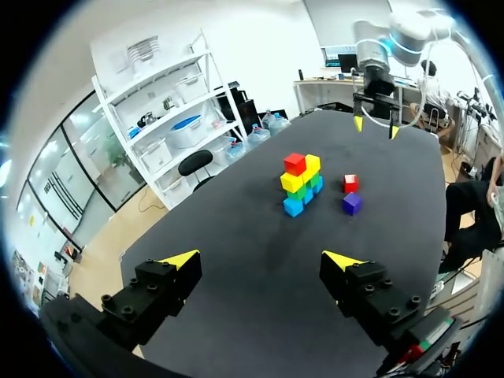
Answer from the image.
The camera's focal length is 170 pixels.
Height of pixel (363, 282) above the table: 20.0 centimetres
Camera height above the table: 28.3 centimetres
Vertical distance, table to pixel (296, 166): 11.2 centimetres
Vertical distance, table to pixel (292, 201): 3.2 centimetres
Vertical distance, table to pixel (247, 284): 0.0 centimetres
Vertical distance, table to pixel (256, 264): 0.0 centimetres
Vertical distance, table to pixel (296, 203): 3.1 centimetres
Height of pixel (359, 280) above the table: 20.3 centimetres
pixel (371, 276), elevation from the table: 20.1 centimetres
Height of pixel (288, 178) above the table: 8.9 centimetres
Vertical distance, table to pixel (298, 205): 2.5 centimetres
